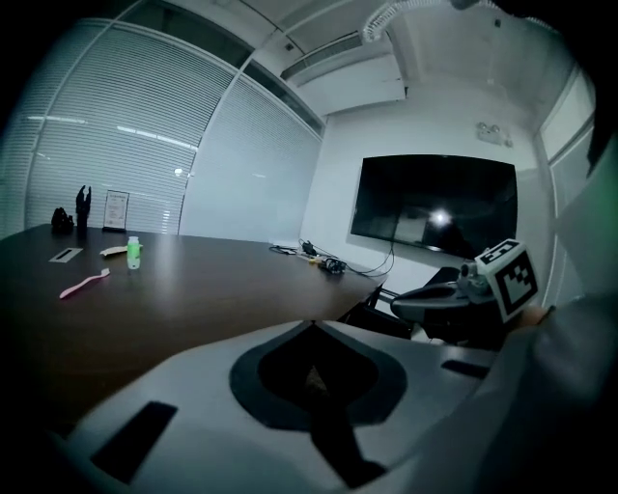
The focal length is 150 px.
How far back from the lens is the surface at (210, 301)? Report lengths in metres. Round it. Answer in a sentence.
The camera sees the surface at (210, 301) at a depth of 0.32m.

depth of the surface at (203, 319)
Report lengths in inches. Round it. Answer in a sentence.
In this image, the depth of the surface at (203, 319) is roughly 10in.

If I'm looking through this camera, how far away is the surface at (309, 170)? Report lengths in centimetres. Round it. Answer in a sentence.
The estimated depth of the surface at (309, 170) from the camera is 173cm.

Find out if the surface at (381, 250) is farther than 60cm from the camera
Yes.

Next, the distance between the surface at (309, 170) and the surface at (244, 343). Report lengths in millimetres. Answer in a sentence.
A string stretched from the surface at (309, 170) to the surface at (244, 343) would measure 1967mm.

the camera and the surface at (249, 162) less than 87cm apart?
No.

